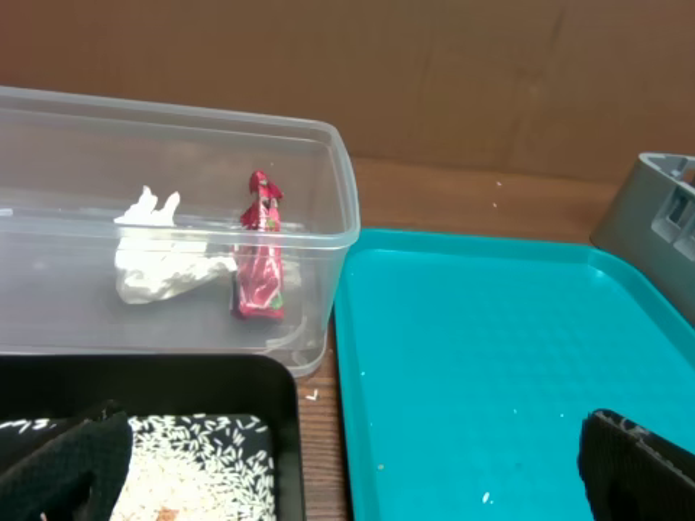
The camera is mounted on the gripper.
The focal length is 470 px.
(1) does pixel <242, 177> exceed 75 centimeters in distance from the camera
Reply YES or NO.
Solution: NO
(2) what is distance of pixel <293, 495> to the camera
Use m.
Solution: Depth: 0.219 meters.
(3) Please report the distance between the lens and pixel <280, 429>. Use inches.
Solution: Approximately 10.1 inches.
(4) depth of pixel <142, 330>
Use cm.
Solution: Its depth is about 27.8 centimeters.
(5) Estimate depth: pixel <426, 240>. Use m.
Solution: 0.442 meters from the camera.
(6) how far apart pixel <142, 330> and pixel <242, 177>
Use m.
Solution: Somewhere around 0.172 meters.
